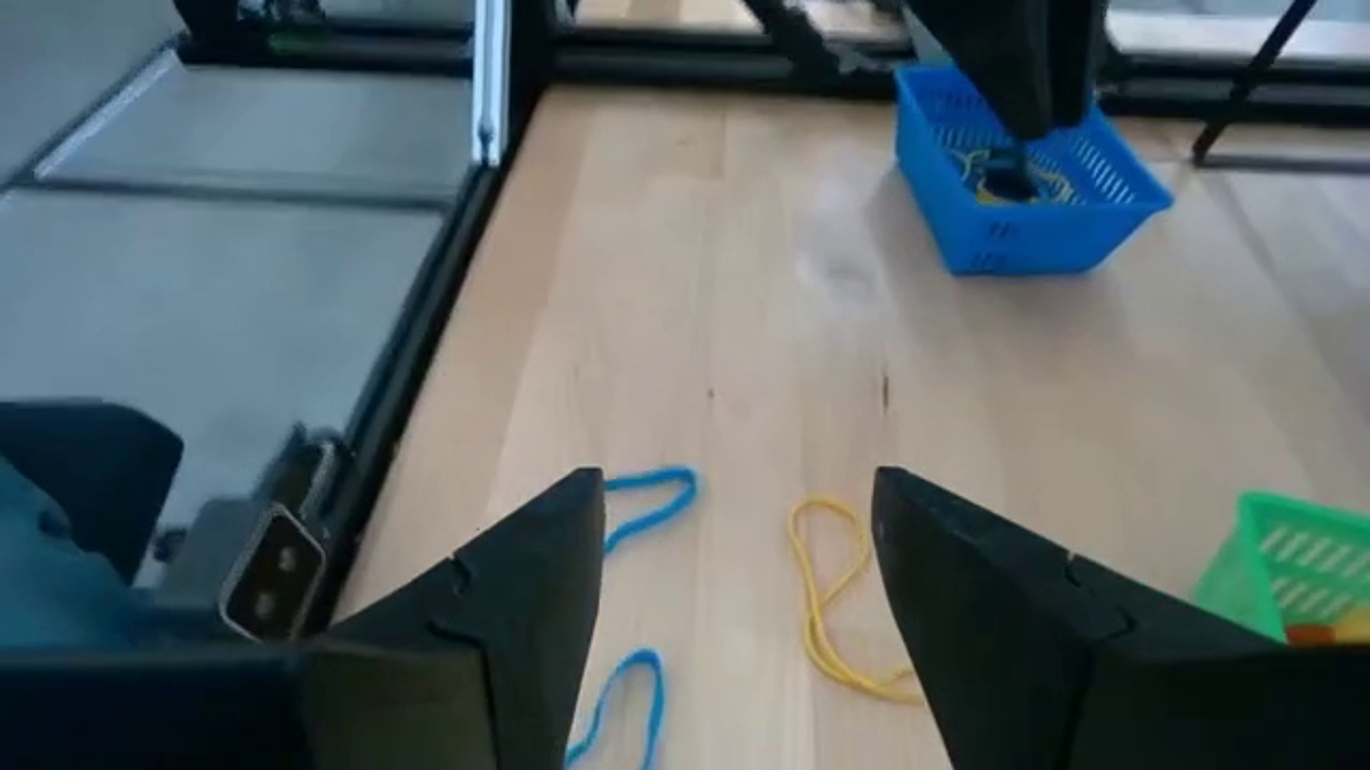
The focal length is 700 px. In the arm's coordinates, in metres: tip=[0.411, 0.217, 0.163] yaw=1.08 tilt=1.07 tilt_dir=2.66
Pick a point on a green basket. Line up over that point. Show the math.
Green basket: pixel (1319, 537)
Going straight down, the gripper lands at: (717, 764)
Error right in the picture ≈ 0.219 m
Error up in the picture ≈ 0.065 m
Picture right, in the arm's axes = (cos(yaw), sin(yaw)) = (cos(1.08), sin(1.08)) = (0.471, 0.882)
Picture up, in the arm's axes = (-sin(yaw), cos(yaw)) = (-0.882, 0.471)
Move = error right * picture right + error up * picture up = 0.219 * (0.471, 0.882) + 0.065 * (-0.882, 0.471) = (0.046, 0.224) m
New position = tip + move = (0.411, 0.217) + (0.046, 0.224) = (0.457, 0.441) m
Distance to move = sqrt(0.046^2 + 0.224^2) = 0.229 m
Already lined up (within 0.02 m)? 0.229 >= 0.02, so no
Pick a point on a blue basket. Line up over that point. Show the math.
Blue basket: pixel (1011, 238)
Going straight down, the gripper lands at: (717, 764)
Error right in the picture ≈ 0.168 m
Error up in the picture ≈ 0.252 m
Picture right, in the arm's axes = (cos(yaw), sin(yaw)) = (cos(1.08), sin(1.08)) = (0.471, 0.882)
Picture up, in the arm's axes = (-sin(yaw), cos(yaw)) = (-0.882, 0.471)
Move = error right * picture right + error up * picture up = 0.168 * (0.471, 0.882) + 0.252 * (-0.882, 0.471) = (-0.143, 0.267) m
New position = tip + move = (0.411, 0.217) + (-0.143, 0.267) = (0.268, 0.484) m
Distance to move = sqrt((-0.143)^2 + 0.267^2) = 0.303 m
Already lined up (within 0.02 m)? 0.303 >= 0.02, so no
